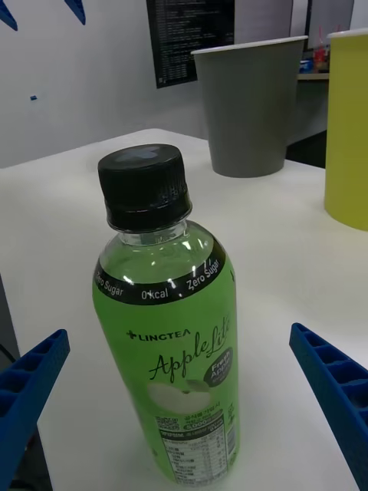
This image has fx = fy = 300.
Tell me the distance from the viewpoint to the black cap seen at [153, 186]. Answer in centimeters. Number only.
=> 9.7
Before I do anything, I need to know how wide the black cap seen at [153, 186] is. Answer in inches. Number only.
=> 1.1
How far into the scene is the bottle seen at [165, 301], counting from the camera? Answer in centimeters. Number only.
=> 10.6
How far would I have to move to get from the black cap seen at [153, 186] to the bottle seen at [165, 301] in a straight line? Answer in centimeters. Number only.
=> 4.0
